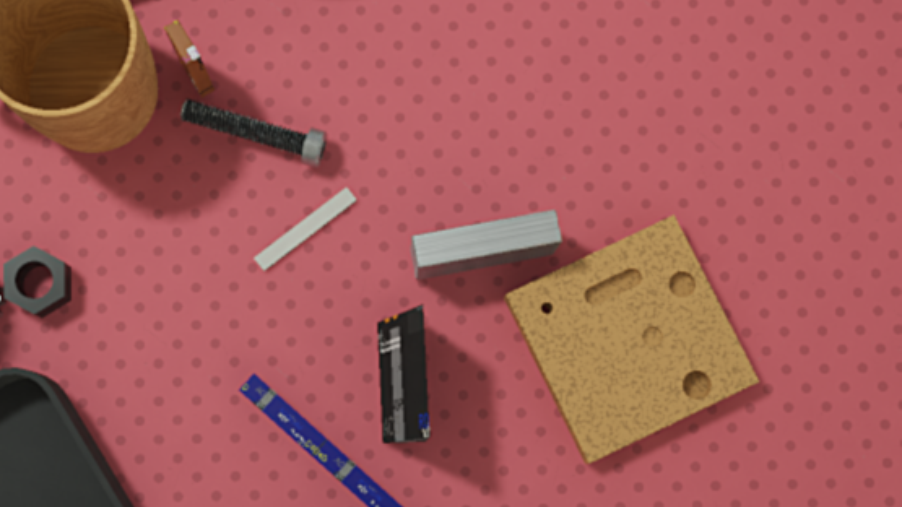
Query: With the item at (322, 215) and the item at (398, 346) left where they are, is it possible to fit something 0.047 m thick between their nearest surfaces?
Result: yes
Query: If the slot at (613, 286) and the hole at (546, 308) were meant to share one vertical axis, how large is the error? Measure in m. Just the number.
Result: 0.044
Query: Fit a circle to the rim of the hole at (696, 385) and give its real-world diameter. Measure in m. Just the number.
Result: 0.019
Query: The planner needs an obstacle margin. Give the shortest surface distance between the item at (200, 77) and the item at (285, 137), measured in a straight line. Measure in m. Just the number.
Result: 0.005
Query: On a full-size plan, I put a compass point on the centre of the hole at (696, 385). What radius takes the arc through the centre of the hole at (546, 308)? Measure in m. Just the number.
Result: 0.106
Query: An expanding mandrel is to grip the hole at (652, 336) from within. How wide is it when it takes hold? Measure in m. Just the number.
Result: 0.013
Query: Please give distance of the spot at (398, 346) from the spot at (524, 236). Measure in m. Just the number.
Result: 0.103
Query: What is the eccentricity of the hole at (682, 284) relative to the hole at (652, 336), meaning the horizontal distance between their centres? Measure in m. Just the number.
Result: 0.039
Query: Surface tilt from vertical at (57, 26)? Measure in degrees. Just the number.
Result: 7
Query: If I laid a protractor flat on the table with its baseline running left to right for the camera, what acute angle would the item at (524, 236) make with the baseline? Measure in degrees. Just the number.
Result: 11
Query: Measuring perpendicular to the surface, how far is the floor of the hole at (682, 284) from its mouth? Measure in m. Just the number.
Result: 0.007
